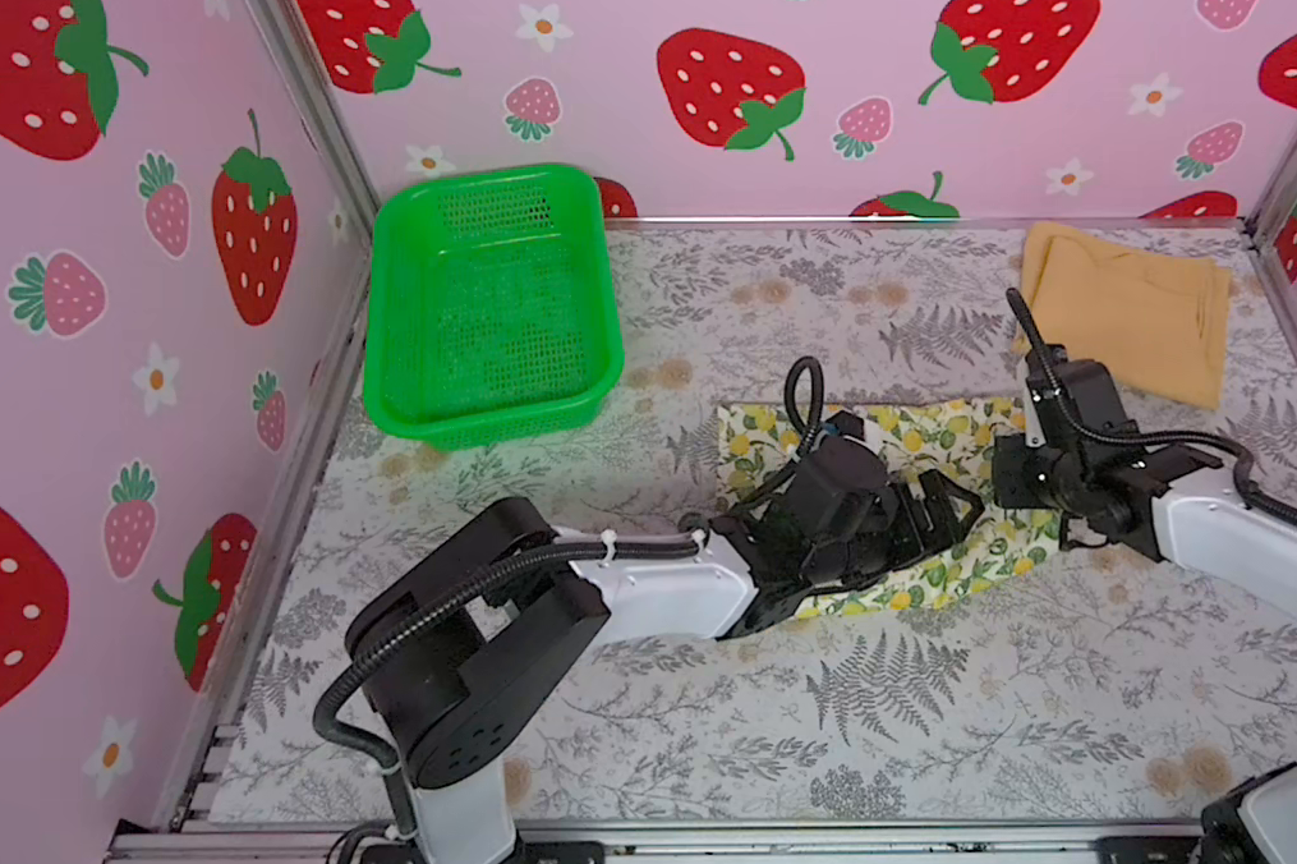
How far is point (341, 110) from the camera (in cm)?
112.9
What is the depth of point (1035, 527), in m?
0.86
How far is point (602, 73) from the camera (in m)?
1.11
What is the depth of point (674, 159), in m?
1.19
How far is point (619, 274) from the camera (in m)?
1.19
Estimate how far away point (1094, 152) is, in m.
1.21
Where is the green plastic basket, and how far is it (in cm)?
(492, 317), 113.8 cm
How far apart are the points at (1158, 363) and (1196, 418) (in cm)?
7.4
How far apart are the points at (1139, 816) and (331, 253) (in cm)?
107.7
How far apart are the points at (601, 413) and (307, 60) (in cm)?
52.0
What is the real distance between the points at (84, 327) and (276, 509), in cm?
34.5
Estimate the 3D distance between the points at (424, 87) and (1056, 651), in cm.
92.9
